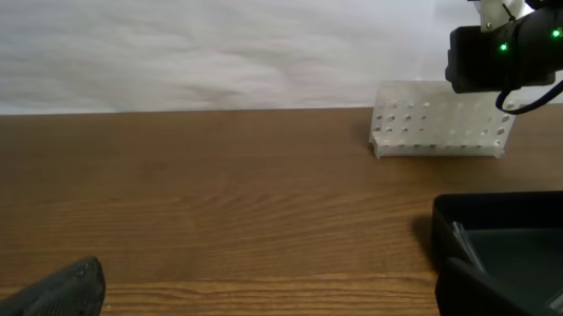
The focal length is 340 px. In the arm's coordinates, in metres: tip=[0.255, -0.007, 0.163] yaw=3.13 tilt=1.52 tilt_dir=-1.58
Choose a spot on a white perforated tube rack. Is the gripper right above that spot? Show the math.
White perforated tube rack: at (433, 121)
Spot straight below the gripper: below the picture
Offset right in the picture ≈ 0.212 m
Offset up in the picture ≈ 0.362 m
Picture right, in the arm's axes = (cos(yaw), sin(yaw)) = (cos(3.13), sin(3.13)) = (-1.000, 0.012)
Picture up, in the arm's axes = (-sin(yaw), cos(yaw)) = (-0.012, -1.000)
Move = offset right × picture right + offset up × picture up = 0.212 × (-1.000, 0.012) + 0.362 × (-0.012, -1.000) = (-0.216, -0.359) m
Goal = tip + move = (0.255, -0.007) + (-0.216, -0.359) = (0.039, -0.366) m
Length of the move = √((-0.216)² + (-0.359)²) = 0.419 m
Lined up (within 0.02 m)? 0.419 ≥ 0.02, so no
